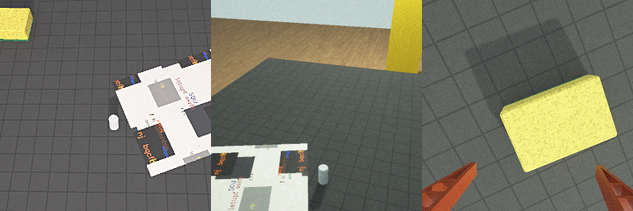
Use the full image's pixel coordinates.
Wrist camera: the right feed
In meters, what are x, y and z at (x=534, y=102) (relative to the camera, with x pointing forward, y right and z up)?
(0.202, 0.007, 0.003)

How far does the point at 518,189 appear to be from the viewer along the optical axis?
0.259 m

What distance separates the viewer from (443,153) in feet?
0.818

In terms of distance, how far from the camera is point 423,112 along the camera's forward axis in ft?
0.791

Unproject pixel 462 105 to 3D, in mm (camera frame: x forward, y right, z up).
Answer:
(240, -69, 0)

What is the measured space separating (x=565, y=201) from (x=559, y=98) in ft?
0.460

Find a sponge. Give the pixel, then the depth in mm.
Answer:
(559, 121), 206 mm

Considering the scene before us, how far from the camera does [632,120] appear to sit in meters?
0.245

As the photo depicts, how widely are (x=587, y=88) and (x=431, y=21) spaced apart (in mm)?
166

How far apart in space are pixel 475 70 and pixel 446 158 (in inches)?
4.06

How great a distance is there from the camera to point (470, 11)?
0.733 ft

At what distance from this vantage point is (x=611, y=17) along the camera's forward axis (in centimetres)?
22.5

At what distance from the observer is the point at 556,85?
0.237 metres

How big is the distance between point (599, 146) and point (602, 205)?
78 mm

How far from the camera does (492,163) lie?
25.2cm
